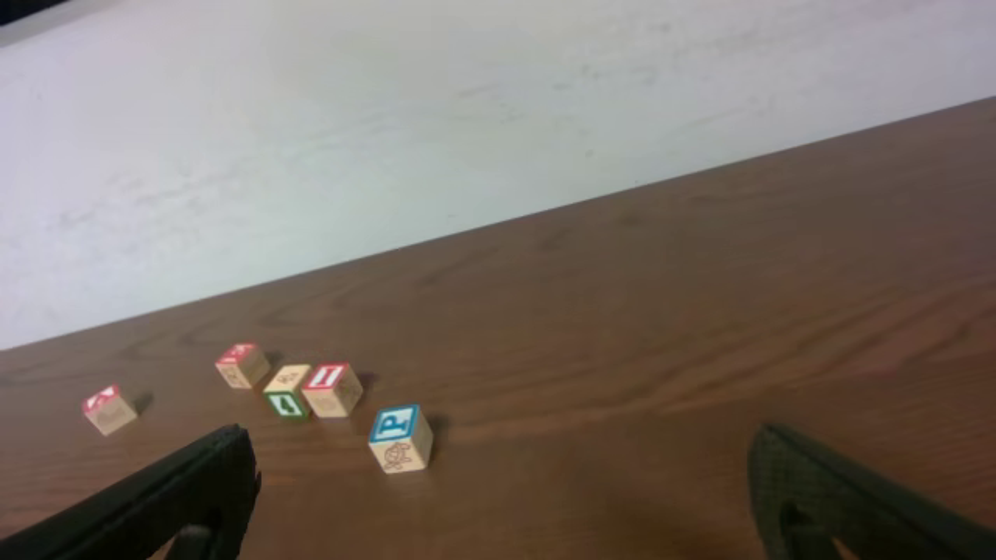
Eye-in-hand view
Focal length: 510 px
**Question:** Does the cube at pixel (399, 434) have a width larger than 0.66 inches?
**Answer:** Yep

